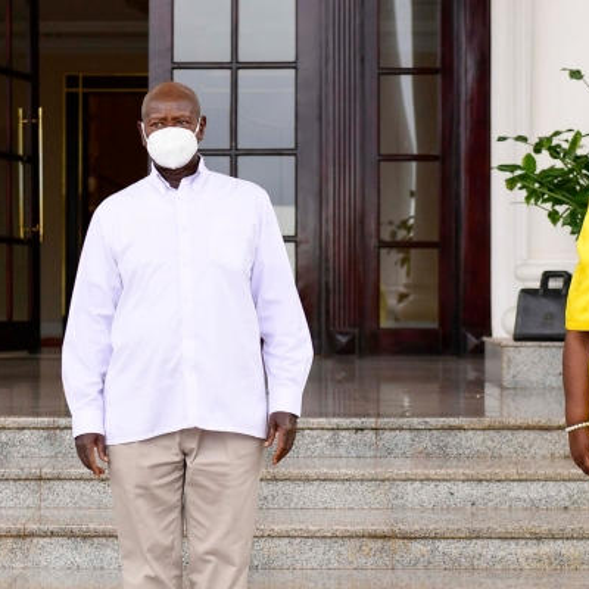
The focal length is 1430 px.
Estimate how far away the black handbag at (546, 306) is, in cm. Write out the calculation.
Endpoints: (546, 270), (546, 341)
Physical span ≈ 32.3 cm
Span in the image = 341 − 270 = 71 px
Depth = focal length × physical span ÷ span in the image = 1430 × 32.3 ÷ 71 = 650.5 cm
